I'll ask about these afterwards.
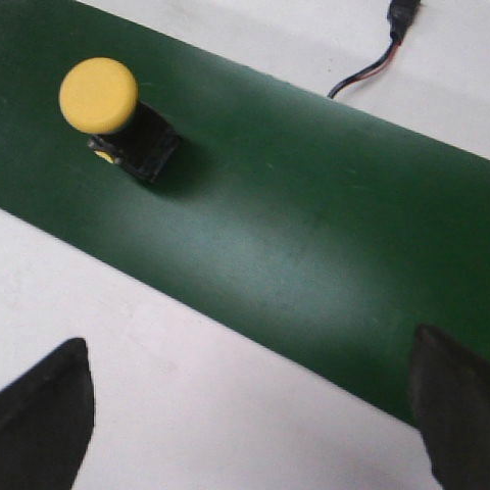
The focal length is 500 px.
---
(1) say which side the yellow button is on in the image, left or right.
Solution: Left.
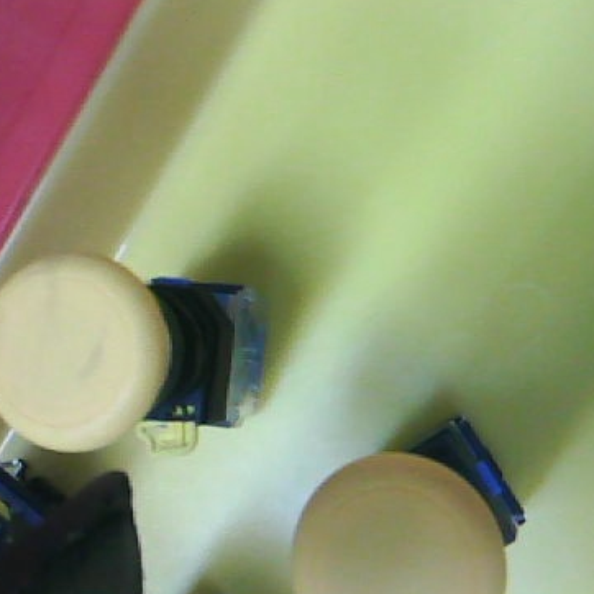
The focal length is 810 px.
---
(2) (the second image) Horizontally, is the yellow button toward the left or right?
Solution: Right.
